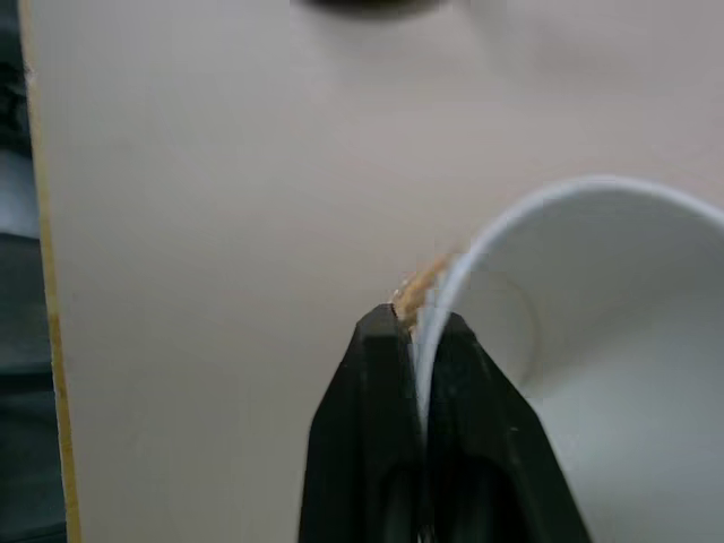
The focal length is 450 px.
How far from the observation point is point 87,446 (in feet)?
0.506

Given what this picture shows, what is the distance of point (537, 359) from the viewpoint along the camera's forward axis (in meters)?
0.131

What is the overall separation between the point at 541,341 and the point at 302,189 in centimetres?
10.1

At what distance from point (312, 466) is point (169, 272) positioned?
12.5 centimetres

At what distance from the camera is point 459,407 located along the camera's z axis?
0.201ft

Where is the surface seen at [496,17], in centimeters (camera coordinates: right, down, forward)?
(6.1, -11.0, 19.1)

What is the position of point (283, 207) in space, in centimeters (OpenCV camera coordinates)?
(-2.8, -2.5, 17.1)

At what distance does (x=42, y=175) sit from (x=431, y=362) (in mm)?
165

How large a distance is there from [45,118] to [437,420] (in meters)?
0.179

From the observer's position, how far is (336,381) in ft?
0.218

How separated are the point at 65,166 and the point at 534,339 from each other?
0.567 ft

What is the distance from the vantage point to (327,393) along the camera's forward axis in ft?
0.215

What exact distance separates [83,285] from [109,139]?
55 millimetres

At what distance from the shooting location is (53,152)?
163 mm

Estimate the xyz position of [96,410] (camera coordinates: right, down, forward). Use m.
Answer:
(-0.091, 0.049, 0.156)

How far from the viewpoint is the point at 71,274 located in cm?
16.0

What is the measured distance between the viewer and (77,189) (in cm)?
16.3

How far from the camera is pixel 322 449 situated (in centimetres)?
5.9
